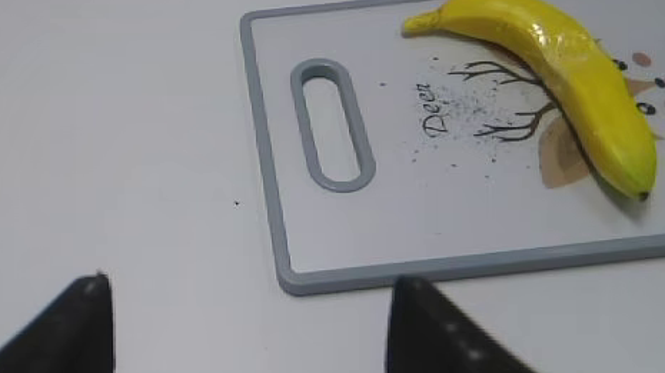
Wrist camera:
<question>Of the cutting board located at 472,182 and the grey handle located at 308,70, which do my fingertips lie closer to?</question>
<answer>The cutting board.</answer>
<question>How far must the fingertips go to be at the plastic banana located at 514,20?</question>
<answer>39.9 cm.</answer>
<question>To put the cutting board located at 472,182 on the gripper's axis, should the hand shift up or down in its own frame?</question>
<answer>Down.</answer>
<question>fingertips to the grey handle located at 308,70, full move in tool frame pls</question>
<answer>4.4 cm to the right, 4.9 cm down and 36.6 cm forward.</answer>
